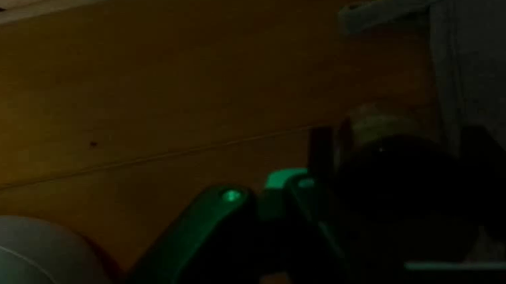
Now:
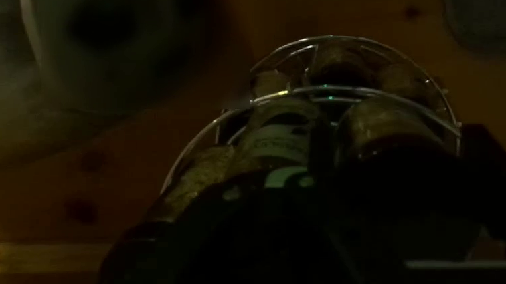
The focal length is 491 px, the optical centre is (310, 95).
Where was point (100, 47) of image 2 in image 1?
out of view
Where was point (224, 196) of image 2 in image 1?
on the gripper
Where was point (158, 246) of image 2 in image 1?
on the gripper
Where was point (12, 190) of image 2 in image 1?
out of view
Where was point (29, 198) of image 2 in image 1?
out of view
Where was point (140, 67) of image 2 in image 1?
out of view
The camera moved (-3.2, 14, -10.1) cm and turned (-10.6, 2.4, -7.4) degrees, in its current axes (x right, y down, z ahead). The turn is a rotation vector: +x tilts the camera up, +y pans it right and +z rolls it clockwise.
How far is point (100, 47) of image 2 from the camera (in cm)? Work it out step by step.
Match in image 1: out of view, so can't triangulate
Depth by eye ~ 23.1 cm
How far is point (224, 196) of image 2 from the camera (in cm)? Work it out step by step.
Match in image 1: it moves with the camera, so can't triangulate
Depth by eye ~ 11.5 cm
